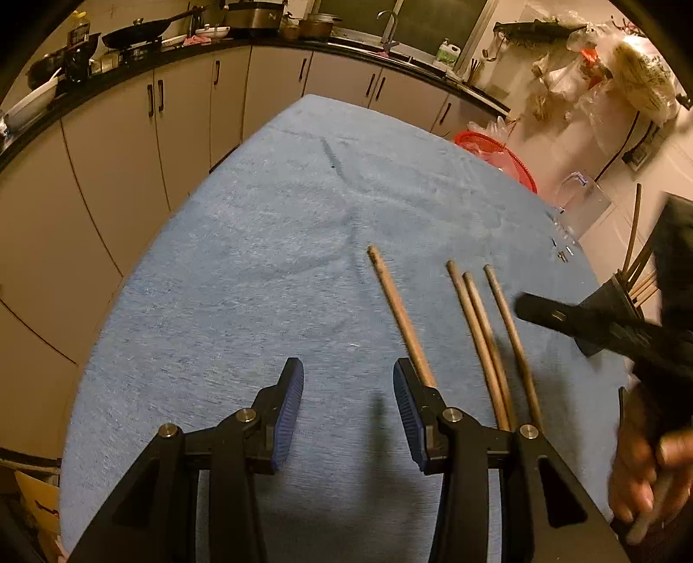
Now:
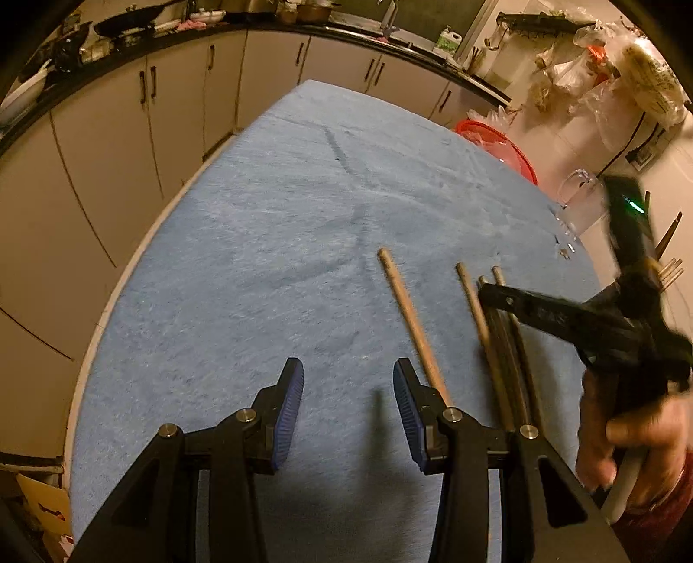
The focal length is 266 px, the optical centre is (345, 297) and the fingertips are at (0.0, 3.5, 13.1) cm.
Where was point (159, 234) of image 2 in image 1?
[162, 232]
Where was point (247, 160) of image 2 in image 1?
[247, 168]
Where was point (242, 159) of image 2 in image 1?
[242, 166]
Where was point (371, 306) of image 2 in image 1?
[359, 298]
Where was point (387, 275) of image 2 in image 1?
[376, 270]
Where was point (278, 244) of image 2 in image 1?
[273, 241]
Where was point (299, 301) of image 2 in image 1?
[289, 292]
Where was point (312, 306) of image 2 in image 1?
[301, 296]
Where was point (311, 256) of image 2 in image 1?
[303, 252]
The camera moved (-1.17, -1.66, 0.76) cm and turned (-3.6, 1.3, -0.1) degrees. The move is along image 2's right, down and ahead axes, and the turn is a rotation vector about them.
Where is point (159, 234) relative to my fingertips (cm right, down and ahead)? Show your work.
In image 1: (162, 232)
Lens distortion: too large to triangulate
Depth ≈ 14.9 cm
Right of the camera ≈ -13.0 cm
Down from the camera ≈ -4.4 cm
Offset = (right, down, depth) - fingertips = (-13.0, -4.4, 14.9) - (0.0, 3.5, 13.1) = (-13.0, -7.9, 1.8) cm
If I closed now, would that point be between the fingertips? no
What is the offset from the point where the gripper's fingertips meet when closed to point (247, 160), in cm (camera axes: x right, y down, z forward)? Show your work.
In image 1: (247, 168)
Lens distortion: large, but it has little effect on this depth
Without the rotation = (247, 168) rotated by (3.6, -1.3, 0.1) degrees = (237, 145)
Parallax in y = 145 - 160 = -15 px
Pixels from centre = 145 - 297 = -152 px
Depth = (focal length * move down - pixels from centre * move ahead) / parallax = (266 * (-1.66) - (-152) * 0.76) / (-15) = (-441.56 - (-115.52)) / (-15) = -326.04 / (-15) = 21.7 cm
Right of the camera ≈ -9.3 cm
Down from the camera ≈ -13.0 cm
Offset = (right, down, depth) - fingertips = (-9.3, -13.0, 21.7) - (0.0, 3.5, 13.1) = (-9.3, -16.5, 8.6) cm
If I closed now, would that point be between the fingertips? no
